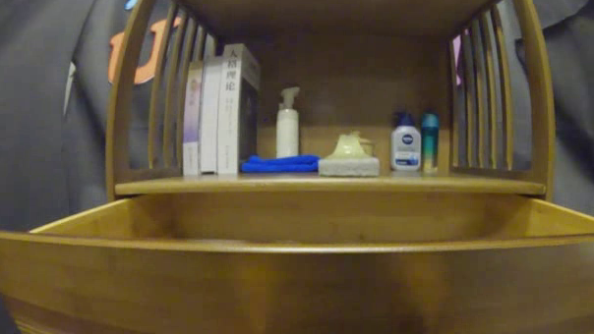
> distance camera pixel (89, 295)
About 14.5 centimeters
> Is pixel (279, 92) less than 90 centimeters from the camera?
Yes
> Give the depth of pixel (356, 284) relative to the camera.
About 12.7 centimeters
> Estimate the distance between the camera and pixel (427, 308).
About 12.4 centimeters
